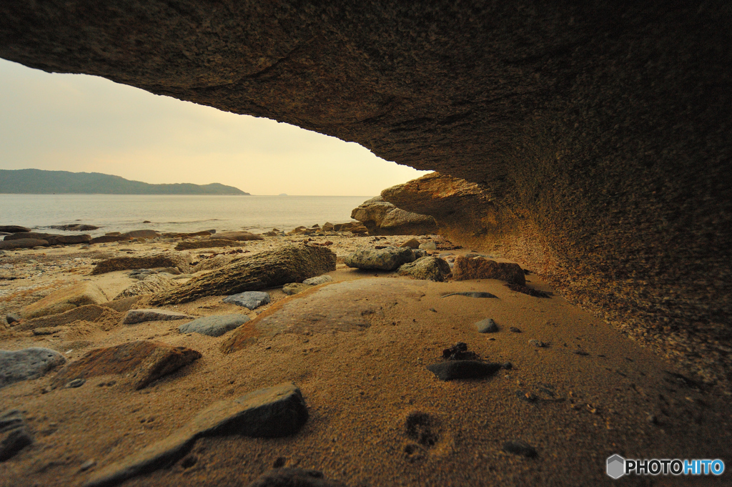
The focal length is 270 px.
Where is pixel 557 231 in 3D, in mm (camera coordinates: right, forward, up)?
(1864, 2662, 118)

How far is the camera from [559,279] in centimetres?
278

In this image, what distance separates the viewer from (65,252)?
8.22m

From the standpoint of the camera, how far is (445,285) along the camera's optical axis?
3.15 metres

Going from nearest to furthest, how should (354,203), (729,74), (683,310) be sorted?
(729,74) < (683,310) < (354,203)

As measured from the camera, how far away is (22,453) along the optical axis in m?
1.09

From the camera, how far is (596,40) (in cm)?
151

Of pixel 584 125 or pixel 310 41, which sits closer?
pixel 310 41

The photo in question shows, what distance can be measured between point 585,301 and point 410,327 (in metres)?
1.60

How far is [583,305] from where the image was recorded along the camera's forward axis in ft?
7.82

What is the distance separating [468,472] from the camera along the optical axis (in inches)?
40.3

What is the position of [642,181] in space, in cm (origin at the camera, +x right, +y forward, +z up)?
(170, 168, 38)

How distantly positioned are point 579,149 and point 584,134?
12 centimetres

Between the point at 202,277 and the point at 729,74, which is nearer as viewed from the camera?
the point at 729,74

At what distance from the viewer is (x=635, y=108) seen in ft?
5.16

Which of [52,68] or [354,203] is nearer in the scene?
[52,68]

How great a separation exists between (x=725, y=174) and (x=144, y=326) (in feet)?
13.3

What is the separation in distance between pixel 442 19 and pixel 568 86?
1.06m

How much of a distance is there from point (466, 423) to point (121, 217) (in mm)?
30034

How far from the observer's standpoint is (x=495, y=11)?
1327mm

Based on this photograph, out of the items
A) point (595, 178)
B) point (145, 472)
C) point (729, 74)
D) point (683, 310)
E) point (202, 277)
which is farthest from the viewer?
point (202, 277)

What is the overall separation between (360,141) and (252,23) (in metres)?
1.59

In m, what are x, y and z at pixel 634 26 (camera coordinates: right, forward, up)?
(1.36, 1.39, 1.10)
